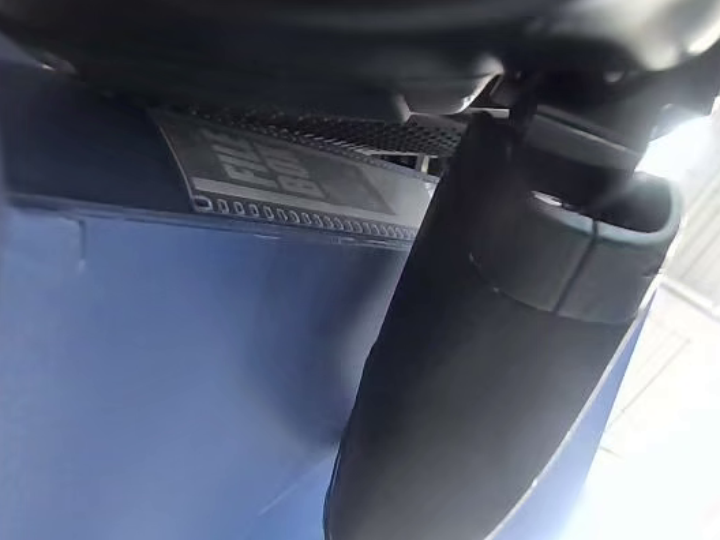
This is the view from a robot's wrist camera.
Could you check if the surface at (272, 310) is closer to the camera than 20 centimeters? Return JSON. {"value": true}
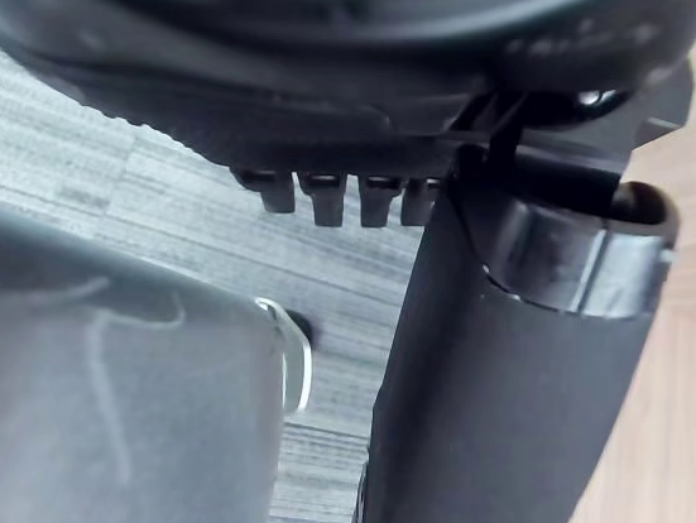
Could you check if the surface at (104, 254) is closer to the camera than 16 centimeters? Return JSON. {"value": true}
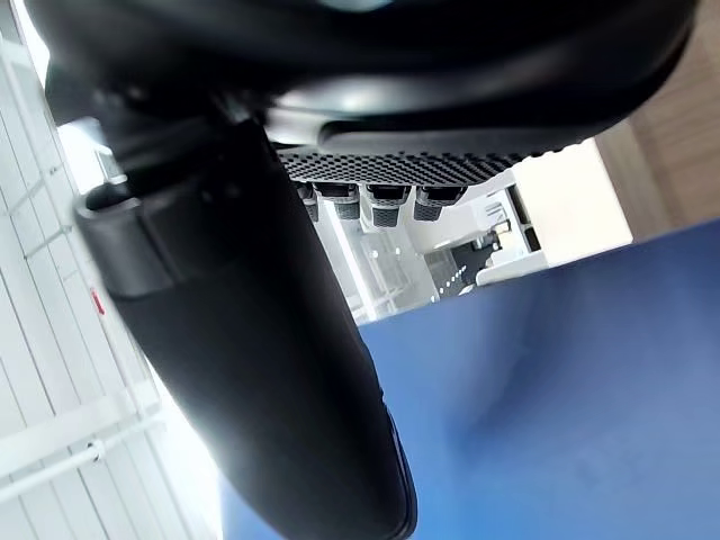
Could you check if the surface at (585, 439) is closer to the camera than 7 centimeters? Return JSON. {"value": false}
